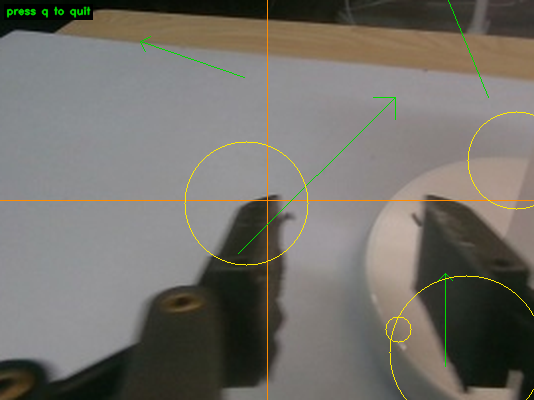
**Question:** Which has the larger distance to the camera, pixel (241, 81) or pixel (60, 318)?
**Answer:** Pixel (241, 81).

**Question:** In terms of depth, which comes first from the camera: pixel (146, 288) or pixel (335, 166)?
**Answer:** Pixel (146, 288).

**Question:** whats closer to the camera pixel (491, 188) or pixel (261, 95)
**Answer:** Pixel (491, 188).

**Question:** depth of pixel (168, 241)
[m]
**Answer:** 0.220 m.

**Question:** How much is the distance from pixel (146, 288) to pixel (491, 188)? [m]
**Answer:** 0.157 m.

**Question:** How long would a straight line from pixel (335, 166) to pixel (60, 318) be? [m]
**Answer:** 0.153 m.

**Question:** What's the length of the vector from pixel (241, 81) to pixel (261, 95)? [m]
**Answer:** 0.025 m.

